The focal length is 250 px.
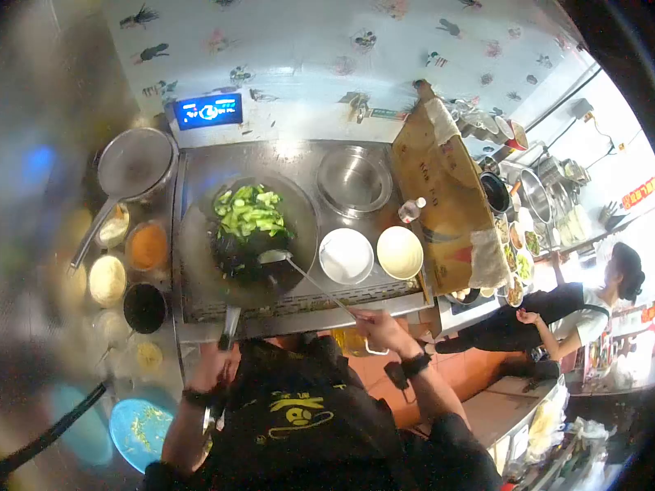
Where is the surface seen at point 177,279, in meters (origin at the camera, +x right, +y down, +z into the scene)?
(-0.496, 0.111, 0.723)

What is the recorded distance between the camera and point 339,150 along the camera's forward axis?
1.063 meters

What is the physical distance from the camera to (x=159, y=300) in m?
0.644

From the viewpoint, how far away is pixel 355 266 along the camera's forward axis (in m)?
0.894

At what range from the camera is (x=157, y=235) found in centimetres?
68.1

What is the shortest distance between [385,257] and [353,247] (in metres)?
0.124

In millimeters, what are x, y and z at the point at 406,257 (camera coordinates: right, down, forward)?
(299, 46, 920)

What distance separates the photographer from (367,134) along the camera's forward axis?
3.578 ft

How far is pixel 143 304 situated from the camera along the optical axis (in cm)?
61.3

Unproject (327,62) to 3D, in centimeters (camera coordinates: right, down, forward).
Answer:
(1.1, -62.4, 69.2)

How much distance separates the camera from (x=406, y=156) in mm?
1020

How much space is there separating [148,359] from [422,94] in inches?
53.93

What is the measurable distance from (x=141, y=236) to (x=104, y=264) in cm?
20.2

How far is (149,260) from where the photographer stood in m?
0.664

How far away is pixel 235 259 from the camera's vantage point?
772mm

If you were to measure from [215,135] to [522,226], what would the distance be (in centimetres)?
167.2
